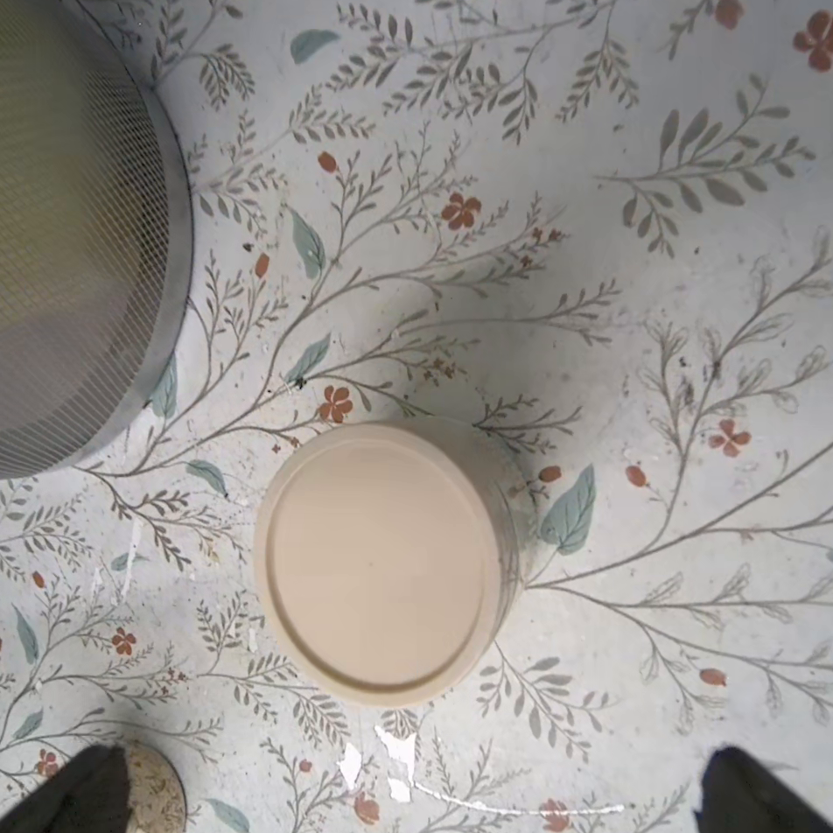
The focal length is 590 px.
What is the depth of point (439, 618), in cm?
16.8
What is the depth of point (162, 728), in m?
0.294
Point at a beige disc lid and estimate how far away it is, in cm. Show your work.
Pixel: (383, 562)
Edge pixels: (264, 495), (507, 612)
Apparent span = sqrt((507 - 264)^2 + (612 - 495)^2) = 270 px
True span: about 7.9 cm
Depth = focal length * true span / apparent span = 590 * 7.9 / 270 = 17.3 cm
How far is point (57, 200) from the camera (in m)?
0.210
